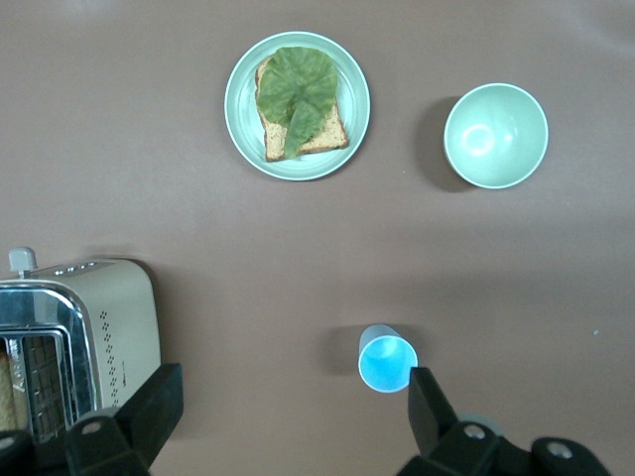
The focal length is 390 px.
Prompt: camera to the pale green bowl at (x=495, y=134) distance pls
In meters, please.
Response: 0.537 meters.

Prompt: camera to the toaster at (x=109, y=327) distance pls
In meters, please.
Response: 0.439 meters.

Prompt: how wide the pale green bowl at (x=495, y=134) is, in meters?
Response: 0.134 meters.

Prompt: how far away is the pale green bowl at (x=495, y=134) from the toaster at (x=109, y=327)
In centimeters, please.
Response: 55.8 centimeters.

